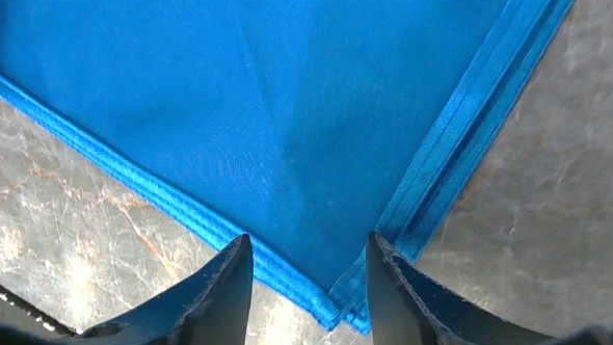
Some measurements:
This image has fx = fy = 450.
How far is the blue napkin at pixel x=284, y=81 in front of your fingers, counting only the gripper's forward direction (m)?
0.047 metres
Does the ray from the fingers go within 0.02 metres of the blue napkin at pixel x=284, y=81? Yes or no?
No
